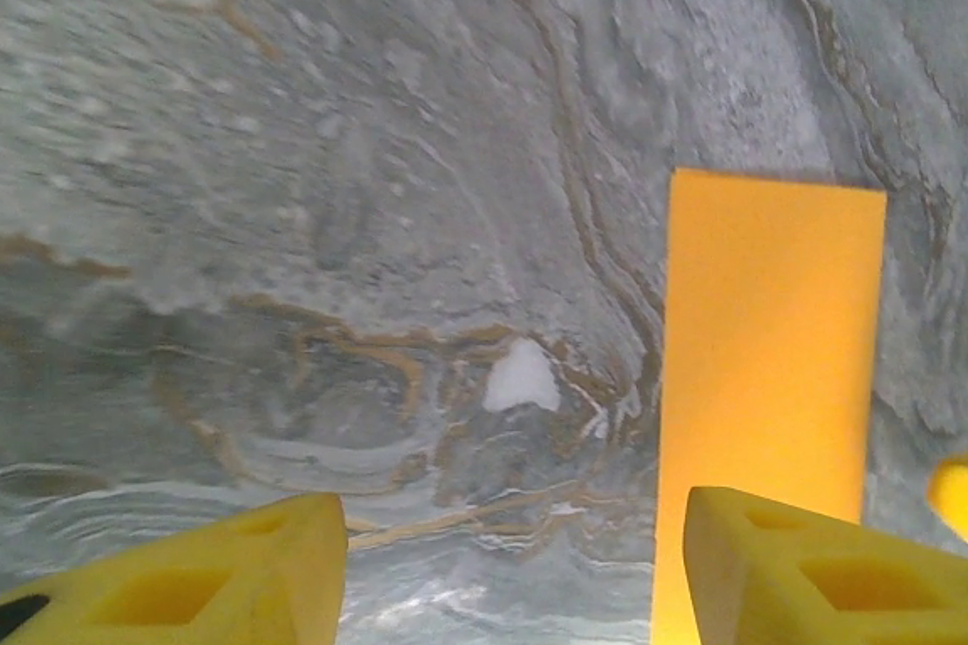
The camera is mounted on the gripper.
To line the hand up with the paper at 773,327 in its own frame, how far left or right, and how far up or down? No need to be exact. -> Shift 0.08 m right and 0.03 m down.
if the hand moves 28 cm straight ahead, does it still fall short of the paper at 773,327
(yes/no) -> no
